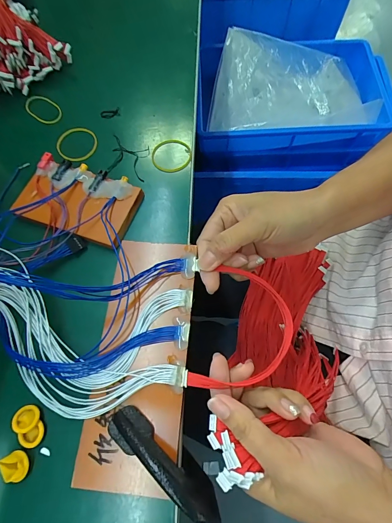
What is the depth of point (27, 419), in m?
0.24
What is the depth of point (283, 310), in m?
0.26
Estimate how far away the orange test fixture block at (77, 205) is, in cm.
31.1
